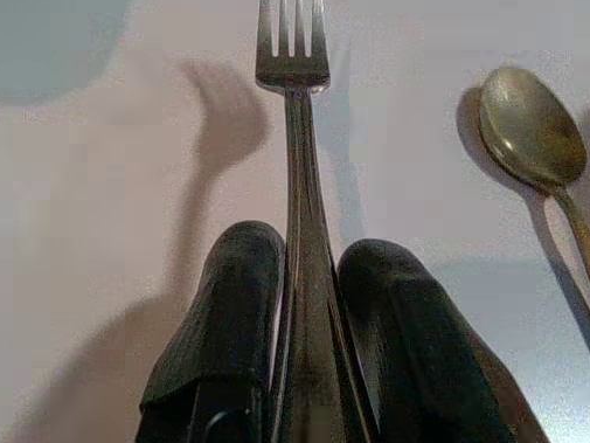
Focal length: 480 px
### If you measured straight from the spoon @ (532, 131) to the fork @ (296, 115) with a ruler, what would you get?
1) 28.6 cm
2) 8.9 cm
3) 15.9 cm
2)

### Straight-line distance, point (180, 179) to point (130, 153)?
2.1 cm

### Distance of the spoon @ (532, 131) from the lens?
1) 10.0 cm
2) 17.1 cm
2)

### what is distance of point (130, 153) to the camera
1) 5.7 cm
2) 15.7 cm
3) 11.2 cm
4) 7.9 cm
2)

### Are the camera and the fork @ (296, 115) separated by more than 30 cm?
1) Yes
2) No
2)

